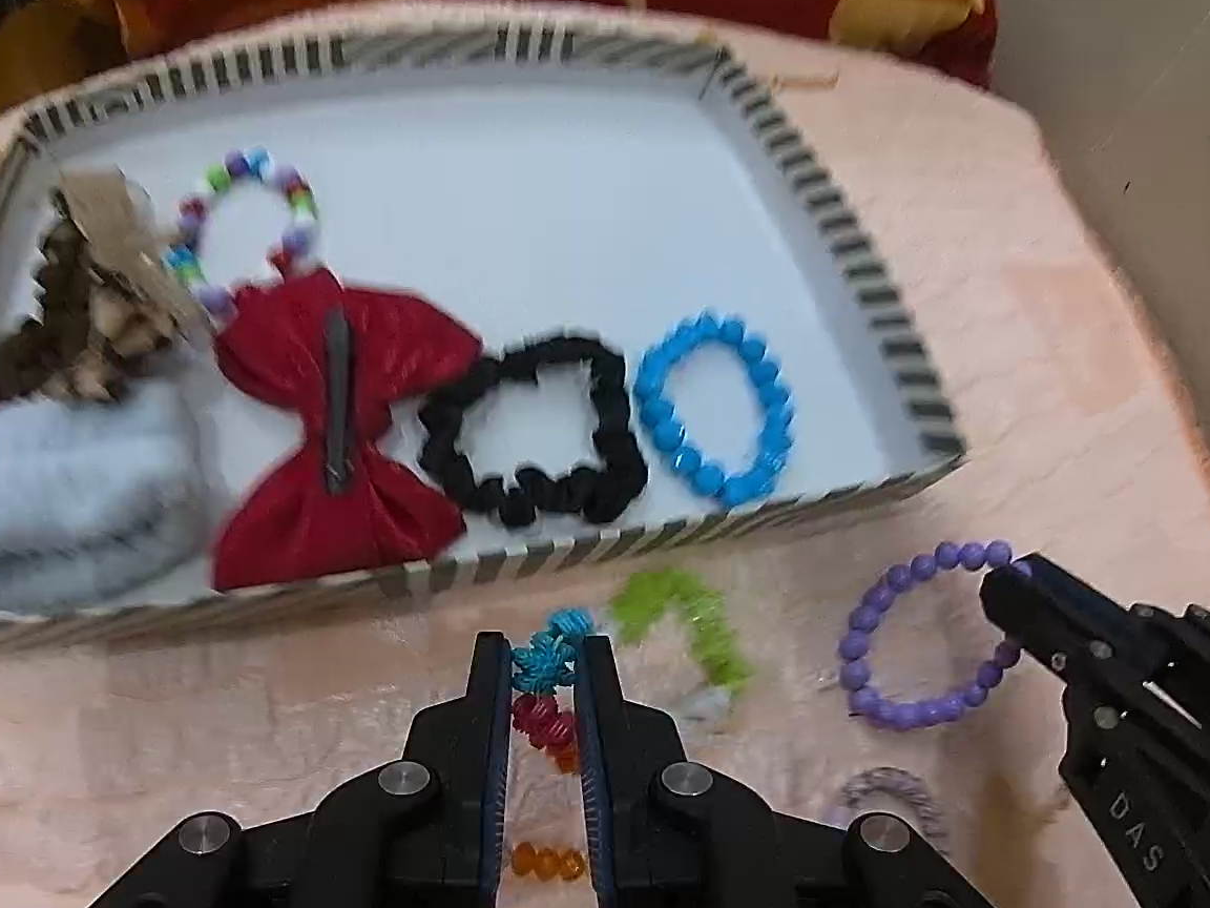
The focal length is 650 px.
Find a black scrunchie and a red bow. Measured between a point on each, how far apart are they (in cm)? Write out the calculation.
Black scrunchie: pixel (596, 492), depth ≈ 17.5 cm
Red bow: pixel (292, 530), depth ≈ 15.3 cm
Offset in the image plane ≈ 7.7 cm
Depth offset = 17.5 - 15.3 = 2.2 cm
Total distance = √(offset in the image plane² + depth offset²) = √(7.7² + 2.2²) = 8.0 cm
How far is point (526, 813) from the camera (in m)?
0.154
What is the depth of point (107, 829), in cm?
13.2
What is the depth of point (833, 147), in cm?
28.5
